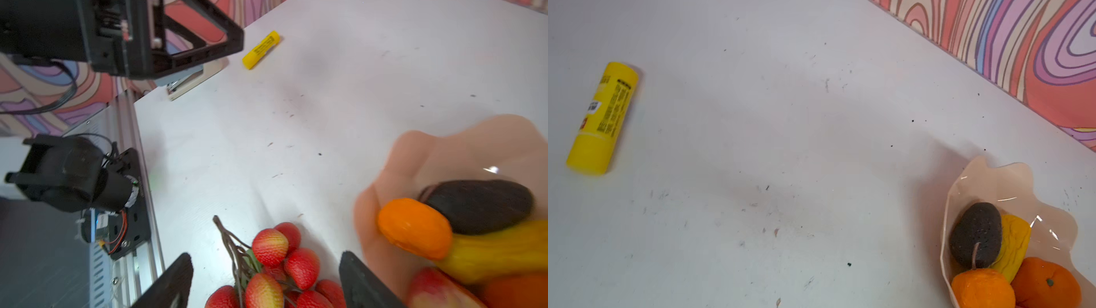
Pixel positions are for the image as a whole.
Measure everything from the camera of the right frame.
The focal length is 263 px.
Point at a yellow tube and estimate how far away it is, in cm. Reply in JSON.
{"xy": [604, 117], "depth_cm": 22.3}
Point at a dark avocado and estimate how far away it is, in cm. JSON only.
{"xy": [976, 234], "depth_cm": 30.4}
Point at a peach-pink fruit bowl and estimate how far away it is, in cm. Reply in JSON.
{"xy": [986, 176], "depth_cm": 36.1}
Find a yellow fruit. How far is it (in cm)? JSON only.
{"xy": [1012, 242], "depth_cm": 32.8}
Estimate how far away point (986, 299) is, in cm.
25.9
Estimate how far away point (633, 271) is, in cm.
21.8
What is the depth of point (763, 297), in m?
0.25
